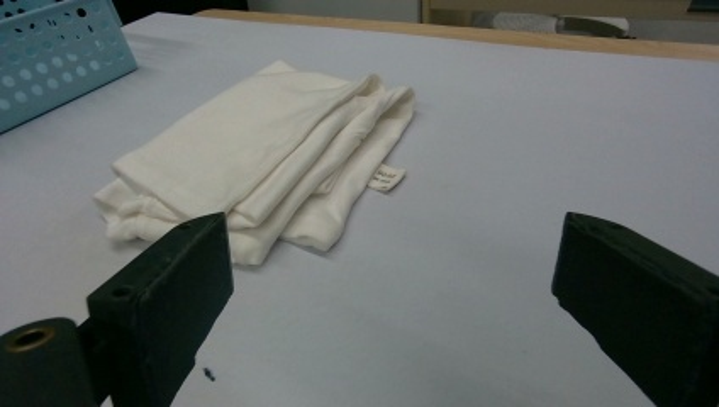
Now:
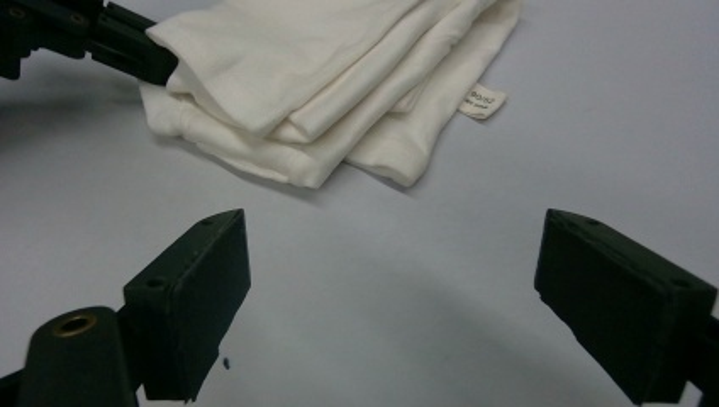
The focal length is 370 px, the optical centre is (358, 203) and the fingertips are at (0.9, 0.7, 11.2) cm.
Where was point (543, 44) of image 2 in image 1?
[434, 130]
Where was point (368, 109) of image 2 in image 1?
[296, 194]
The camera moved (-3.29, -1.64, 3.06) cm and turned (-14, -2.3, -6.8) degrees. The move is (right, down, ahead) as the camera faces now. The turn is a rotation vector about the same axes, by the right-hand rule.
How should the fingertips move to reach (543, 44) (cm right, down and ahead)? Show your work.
In image 1: (434, 130)
Lens distortion: small
Corrected for the turn = (434, 130) rotated by (14, 2.3, 6.8) degrees = (471, 40)
Disparity in x = 471 − 543 = -72 px
Pixels from centre = 471 − 358 = 113 px
Depth = (focal length × move right − pixels from centre × move ahead) / disparity = (370 × (-3.29) − 113 × 3.06) / (-72) = (-1217.3 − 345.78) / (-72) = -1563.08 / (-72) = 21.7 cm
Right of the camera = (x − centre x) × depth / focal length = (543 − 358) × 21.7 / 370 = 10.8 cm
Down from the camera = (y − centre y) × depth / focal length = (44 − 203) × 21.7 / 370 = -9.3 cm
From the fingertips = (right, down, depth) − fingertips = (10.8, -9.3, 21.7) − (0.9, 0.7, 11.2) = (9.9, -10.0, 10.5) cm
If I closed now, would that point be between the fingertips? no
